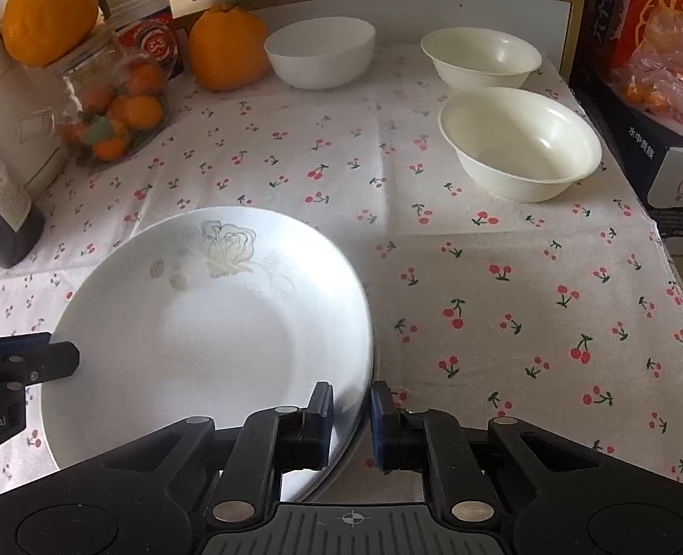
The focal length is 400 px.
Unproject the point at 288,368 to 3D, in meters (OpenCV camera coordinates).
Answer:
(-0.024, 0.040, 0.179)

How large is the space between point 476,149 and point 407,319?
154 millimetres

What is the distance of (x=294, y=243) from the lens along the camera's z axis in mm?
187

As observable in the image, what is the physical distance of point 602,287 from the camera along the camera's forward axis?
213 mm

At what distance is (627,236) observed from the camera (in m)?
0.23

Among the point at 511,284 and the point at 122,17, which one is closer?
the point at 511,284

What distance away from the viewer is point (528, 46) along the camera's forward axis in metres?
0.33

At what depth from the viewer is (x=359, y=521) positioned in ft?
0.17

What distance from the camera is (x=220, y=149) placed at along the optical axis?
0.34 metres

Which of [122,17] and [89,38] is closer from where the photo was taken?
[89,38]

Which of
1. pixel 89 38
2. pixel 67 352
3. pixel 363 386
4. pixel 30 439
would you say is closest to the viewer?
pixel 363 386

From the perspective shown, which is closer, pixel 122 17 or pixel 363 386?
pixel 363 386

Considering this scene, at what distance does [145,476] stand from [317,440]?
4.4 centimetres

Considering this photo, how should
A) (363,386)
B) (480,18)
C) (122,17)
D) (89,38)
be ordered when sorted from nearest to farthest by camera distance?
1. (363,386)
2. (89,38)
3. (122,17)
4. (480,18)

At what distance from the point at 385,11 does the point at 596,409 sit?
46.1 centimetres

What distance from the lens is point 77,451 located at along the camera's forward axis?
0.14 m

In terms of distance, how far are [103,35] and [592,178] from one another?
0.44m

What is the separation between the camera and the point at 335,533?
0.166 ft

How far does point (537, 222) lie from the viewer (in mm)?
251

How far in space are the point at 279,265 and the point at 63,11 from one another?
307 mm

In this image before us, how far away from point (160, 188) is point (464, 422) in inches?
11.50

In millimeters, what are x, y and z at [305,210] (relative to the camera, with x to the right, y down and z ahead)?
(-25, -47, 281)

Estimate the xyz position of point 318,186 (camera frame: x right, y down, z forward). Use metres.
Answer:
(-0.017, -0.066, 0.293)
